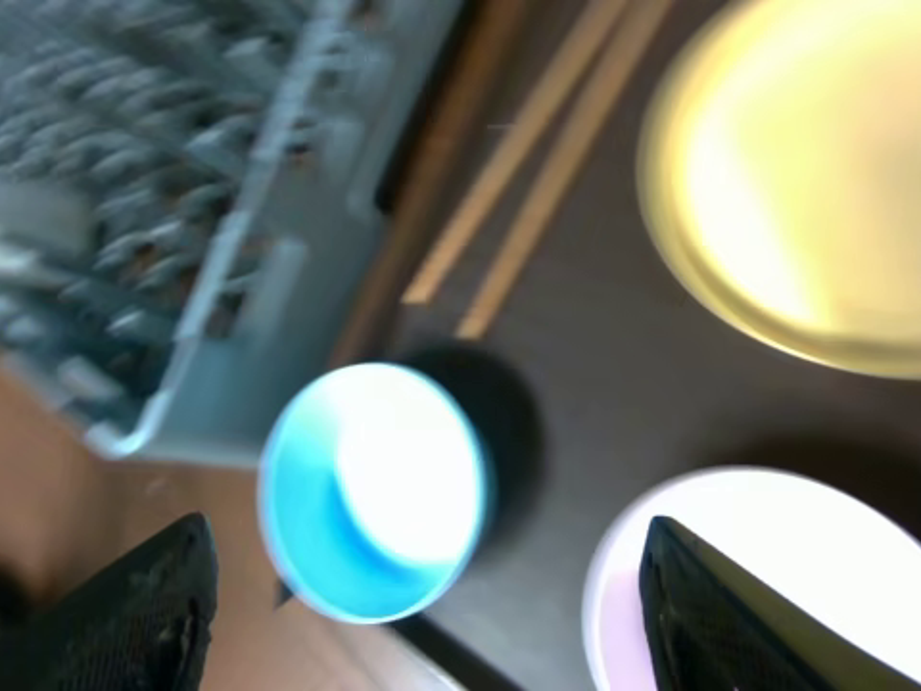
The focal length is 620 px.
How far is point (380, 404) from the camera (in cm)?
32.8
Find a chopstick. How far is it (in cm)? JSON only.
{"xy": [565, 156], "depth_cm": 32.8}
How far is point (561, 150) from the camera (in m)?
0.330
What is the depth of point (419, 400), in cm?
31.3
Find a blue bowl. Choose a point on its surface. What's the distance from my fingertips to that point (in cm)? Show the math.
Where the fingertips would meet: pixel (419, 571), depth ≈ 9.5 cm
Blue bowl: pixel (373, 467), depth ≈ 34.2 cm
Ahead = object depth − fingertip depth = 34.2 − 9.5 = 24.7 cm
Right of the fingertips ≈ -2.6 cm
Down from the fingertips ≈ 3.4 cm
Straight-line distance = √(ahead² + right² + down²) = √(24.7² + (-2.6)² + 3.4²) = 25.1 cm
